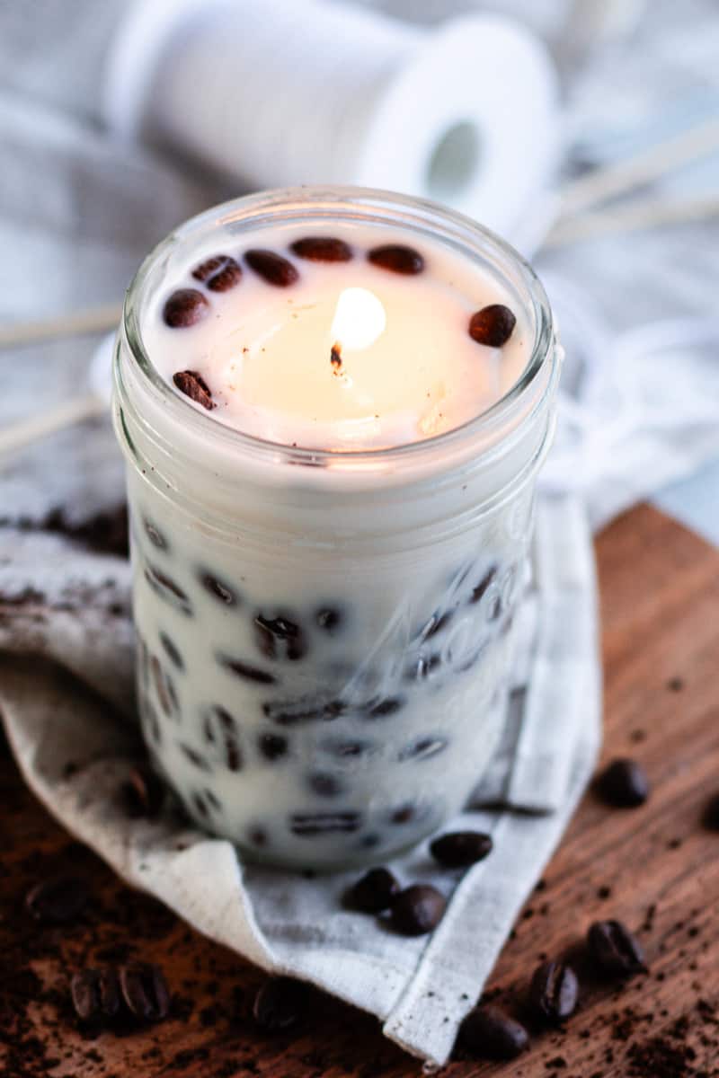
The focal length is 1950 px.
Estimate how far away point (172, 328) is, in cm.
31.1
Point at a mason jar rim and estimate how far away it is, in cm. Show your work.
Pixel: (331, 207)
Endpoints: (124, 311), (547, 304)
Size in the image = √((547 - 124)² + (311 - 304)²) = 423 px
Real size ≈ 6.9 cm
Depth = focal length × real size / size in the image = 1950 × 6.9 / 423 = 31.8 cm
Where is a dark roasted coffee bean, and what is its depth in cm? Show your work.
Pixel: (324, 823)
Endpoints: (290, 825), (361, 820)
Size in the image = √((361 - 290)² + (825 - 820)²) = 71 px
Real size ≈ 1.3 cm
Depth = focal length × real size / size in the image = 1950 × 1.3 / 71 = 35.7 cm
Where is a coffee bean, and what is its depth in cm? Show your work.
Pixel: (460, 848)
Endpoints: (430, 852), (492, 844)
Size in the image = √((492 - 430)² + (852 - 844)²) = 63 px
Real size ≈ 1.1 cm
Depth = focal length × real size / size in the image = 1950 × 1.1 / 63 = 34.0 cm
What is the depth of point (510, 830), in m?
0.36
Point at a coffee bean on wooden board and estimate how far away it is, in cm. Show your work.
Pixel: (492, 1034)
Endpoints: (461, 1024), (528, 1045)
Size in the image = √((528 - 461)² + (1045 - 1024)²) = 70 px
Real size ≈ 1.2 cm
Depth = focal length × real size / size in the image = 1950 × 1.2 / 70 = 33.4 cm
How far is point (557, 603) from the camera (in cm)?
40.0
